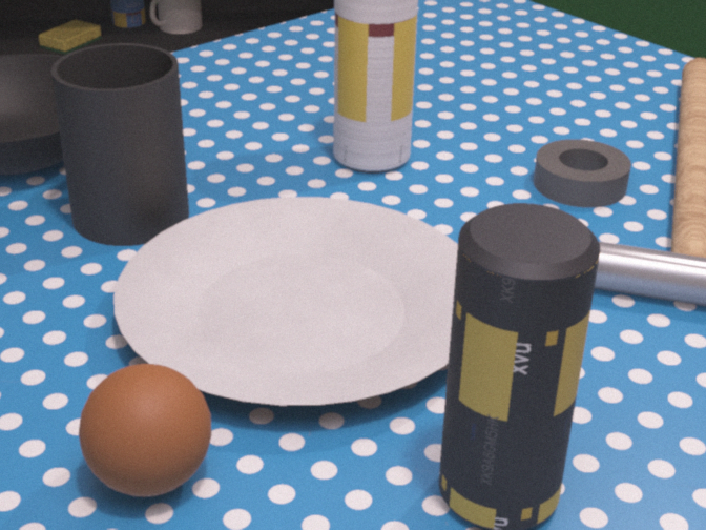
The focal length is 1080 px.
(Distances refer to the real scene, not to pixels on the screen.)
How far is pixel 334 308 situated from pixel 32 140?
23.3 centimetres

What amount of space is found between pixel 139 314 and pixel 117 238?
98 mm

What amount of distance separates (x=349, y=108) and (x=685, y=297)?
248 millimetres

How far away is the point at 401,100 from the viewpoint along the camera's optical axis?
705mm

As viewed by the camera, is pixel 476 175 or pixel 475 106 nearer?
pixel 476 175

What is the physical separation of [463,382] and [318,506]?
0.307 feet

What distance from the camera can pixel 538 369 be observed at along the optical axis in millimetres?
407

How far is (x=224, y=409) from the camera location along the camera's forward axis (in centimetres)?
52.1

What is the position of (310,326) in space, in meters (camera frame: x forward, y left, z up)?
(0.573, 0.023, -0.033)

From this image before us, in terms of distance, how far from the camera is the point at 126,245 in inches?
25.43

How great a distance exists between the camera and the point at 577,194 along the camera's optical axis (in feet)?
2.268

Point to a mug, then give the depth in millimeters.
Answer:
(122,141), 609 millimeters

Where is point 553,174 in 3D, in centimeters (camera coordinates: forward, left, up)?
(69.4, -12.9, 5.8)

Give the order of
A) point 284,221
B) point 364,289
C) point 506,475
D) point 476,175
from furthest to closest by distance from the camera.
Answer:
1. point 476,175
2. point 284,221
3. point 364,289
4. point 506,475

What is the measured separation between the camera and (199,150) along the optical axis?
0.755 m

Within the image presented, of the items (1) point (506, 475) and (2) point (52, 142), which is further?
(2) point (52, 142)

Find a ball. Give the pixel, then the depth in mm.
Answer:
(145,429), 438 mm

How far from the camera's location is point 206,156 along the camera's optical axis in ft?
2.456

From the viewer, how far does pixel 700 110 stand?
764mm

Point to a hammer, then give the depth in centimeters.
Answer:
(697, 229), 62.4 centimeters
